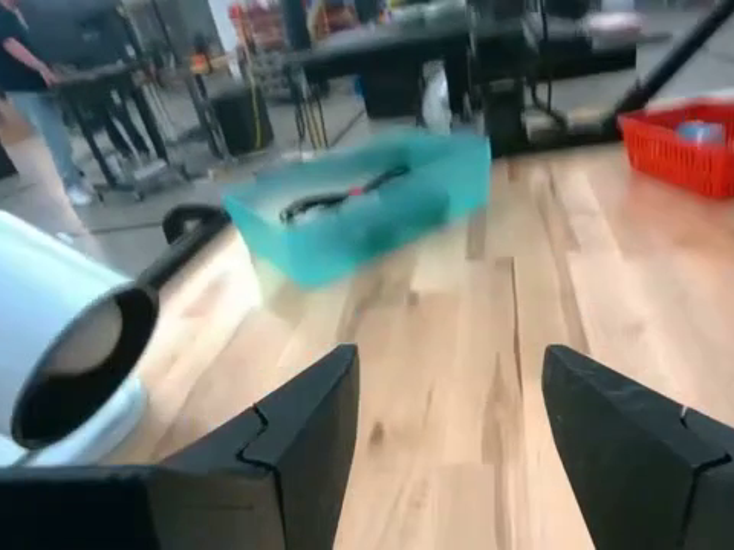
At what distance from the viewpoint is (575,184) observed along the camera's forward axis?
54.1 cm

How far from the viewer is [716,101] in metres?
0.526

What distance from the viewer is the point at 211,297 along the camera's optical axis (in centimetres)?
51.2

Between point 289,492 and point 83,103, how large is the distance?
399.7 cm

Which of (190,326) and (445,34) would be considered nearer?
(190,326)

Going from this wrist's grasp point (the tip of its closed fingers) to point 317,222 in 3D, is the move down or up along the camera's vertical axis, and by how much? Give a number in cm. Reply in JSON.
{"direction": "up", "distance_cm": 6.7}

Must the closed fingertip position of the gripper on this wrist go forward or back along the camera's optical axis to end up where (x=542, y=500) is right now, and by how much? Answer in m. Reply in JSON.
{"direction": "forward", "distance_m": 0.133}

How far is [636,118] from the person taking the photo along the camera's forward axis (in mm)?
546

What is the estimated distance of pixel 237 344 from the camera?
0.426 meters

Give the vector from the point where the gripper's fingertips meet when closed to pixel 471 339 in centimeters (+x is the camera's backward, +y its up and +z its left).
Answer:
(-24.8, -2.7, -5.8)

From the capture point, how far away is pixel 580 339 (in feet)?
1.080

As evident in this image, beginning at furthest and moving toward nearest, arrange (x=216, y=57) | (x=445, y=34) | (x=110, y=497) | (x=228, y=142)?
(x=216, y=57) → (x=228, y=142) → (x=445, y=34) → (x=110, y=497)

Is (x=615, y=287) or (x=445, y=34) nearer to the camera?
(x=615, y=287)

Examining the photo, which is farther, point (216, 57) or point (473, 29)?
point (216, 57)

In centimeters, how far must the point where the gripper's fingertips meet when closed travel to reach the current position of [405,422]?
21.2

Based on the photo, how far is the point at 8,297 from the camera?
279mm

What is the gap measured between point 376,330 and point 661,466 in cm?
33.3

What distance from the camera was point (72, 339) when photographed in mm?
310

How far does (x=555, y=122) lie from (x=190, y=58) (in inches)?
153.80

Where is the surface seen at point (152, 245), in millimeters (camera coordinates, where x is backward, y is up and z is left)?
(-2753, 159, 1144)

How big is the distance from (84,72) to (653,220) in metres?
3.767

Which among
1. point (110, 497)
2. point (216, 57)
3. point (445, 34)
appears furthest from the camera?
point (216, 57)

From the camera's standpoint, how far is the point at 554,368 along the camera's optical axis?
96 millimetres

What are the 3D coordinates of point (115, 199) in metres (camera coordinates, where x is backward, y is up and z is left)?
(-3.690, 0.541, 1.789)

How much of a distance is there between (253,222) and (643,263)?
0.363 m

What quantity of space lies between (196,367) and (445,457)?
229mm

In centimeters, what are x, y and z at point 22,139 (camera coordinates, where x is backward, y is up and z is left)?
(-486.4, 126.0, 319.5)
